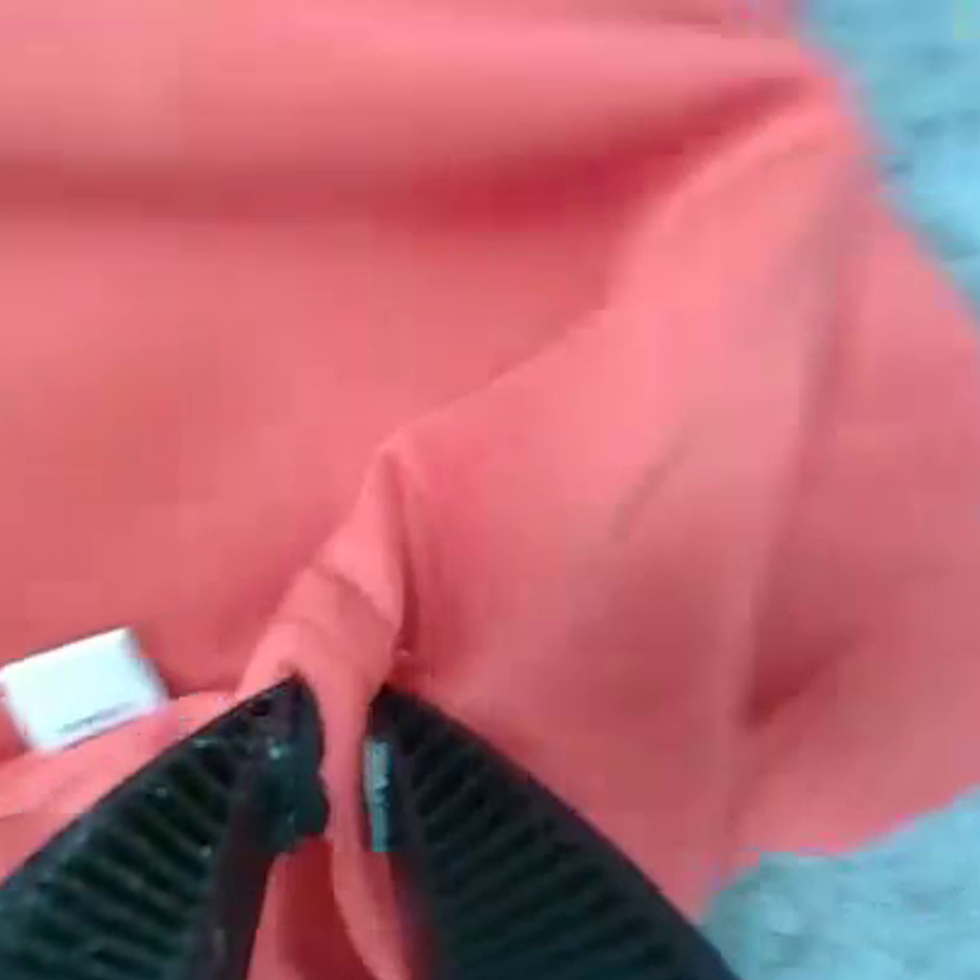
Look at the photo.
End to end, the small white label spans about 1 inch.
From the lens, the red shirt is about 6 inches away.
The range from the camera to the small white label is 6 inches.
